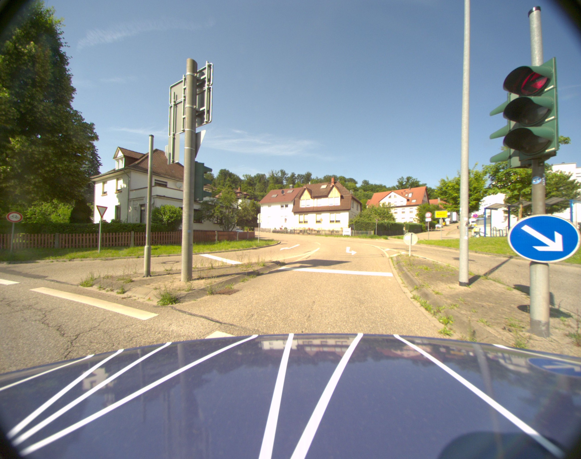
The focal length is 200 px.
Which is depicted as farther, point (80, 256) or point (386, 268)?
point (80, 256)

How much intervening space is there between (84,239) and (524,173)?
28.4m

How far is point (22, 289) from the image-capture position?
6.13m

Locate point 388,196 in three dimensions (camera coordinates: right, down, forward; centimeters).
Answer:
(3230, -1163, 6799)

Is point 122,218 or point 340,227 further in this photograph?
point 340,227

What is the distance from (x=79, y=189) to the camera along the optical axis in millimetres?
14559

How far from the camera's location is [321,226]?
131 feet

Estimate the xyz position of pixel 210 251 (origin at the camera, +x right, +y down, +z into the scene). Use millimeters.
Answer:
(-5688, 1374, 14265)

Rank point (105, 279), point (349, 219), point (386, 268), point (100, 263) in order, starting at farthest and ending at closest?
point (349, 219)
point (100, 263)
point (386, 268)
point (105, 279)

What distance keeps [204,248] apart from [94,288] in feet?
31.9

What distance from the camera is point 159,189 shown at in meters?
18.5

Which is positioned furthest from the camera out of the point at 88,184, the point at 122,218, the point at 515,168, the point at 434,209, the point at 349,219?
the point at 434,209

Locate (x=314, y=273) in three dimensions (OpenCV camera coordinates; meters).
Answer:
(0.89, 1.62, 7.97)

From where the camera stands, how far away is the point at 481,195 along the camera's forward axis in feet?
52.9

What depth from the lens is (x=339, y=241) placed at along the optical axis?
23.7 m

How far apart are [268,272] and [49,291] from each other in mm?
6414

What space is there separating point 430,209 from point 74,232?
6743cm

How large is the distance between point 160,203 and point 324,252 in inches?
606

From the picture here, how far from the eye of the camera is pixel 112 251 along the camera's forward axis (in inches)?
508

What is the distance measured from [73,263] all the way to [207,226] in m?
12.6

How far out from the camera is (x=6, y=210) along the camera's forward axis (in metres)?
12.0

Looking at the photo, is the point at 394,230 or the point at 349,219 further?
the point at 394,230

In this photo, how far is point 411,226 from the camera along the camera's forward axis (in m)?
48.2
